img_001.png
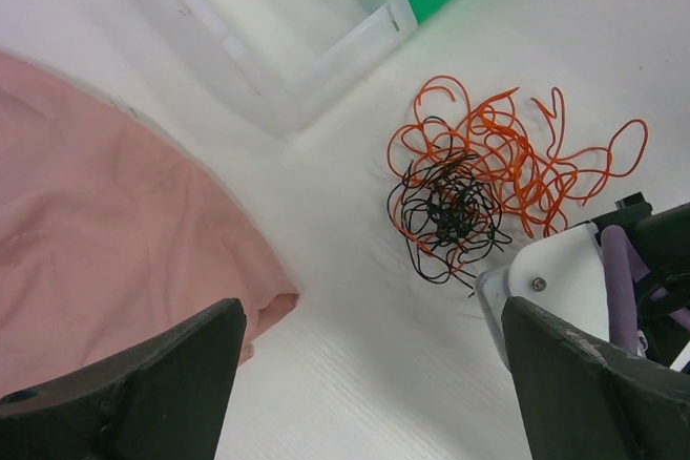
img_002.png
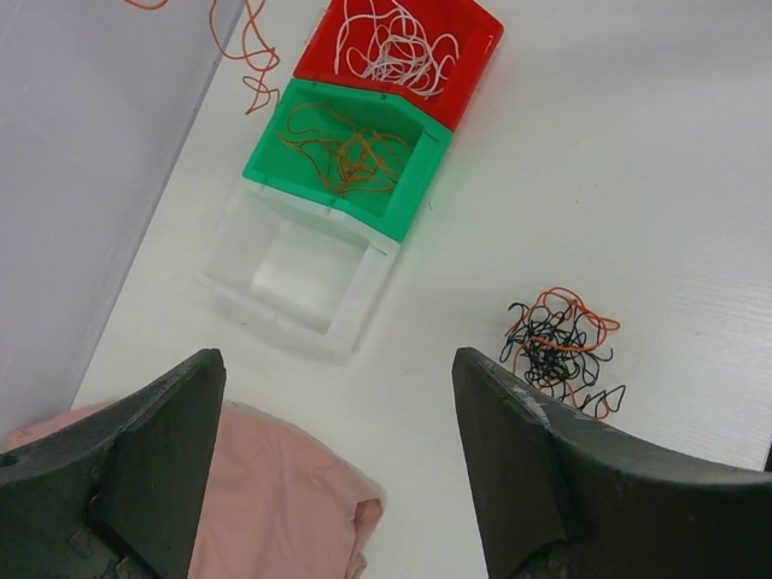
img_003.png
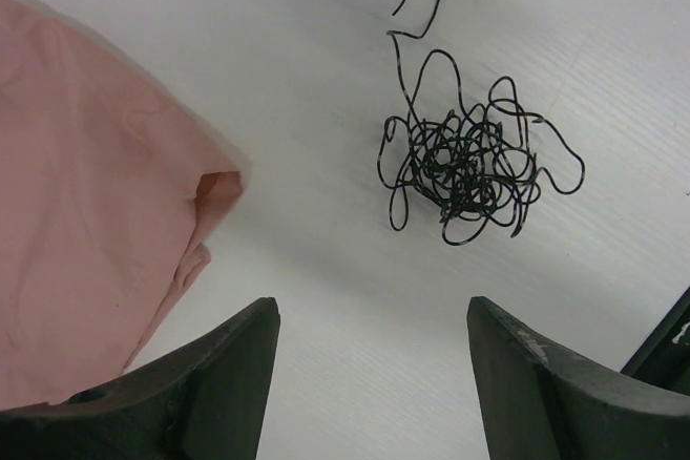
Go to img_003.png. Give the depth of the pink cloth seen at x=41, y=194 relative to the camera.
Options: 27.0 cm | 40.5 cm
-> 27.0 cm
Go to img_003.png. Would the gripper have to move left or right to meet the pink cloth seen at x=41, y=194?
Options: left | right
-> left
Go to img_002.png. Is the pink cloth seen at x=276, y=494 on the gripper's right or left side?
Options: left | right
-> left
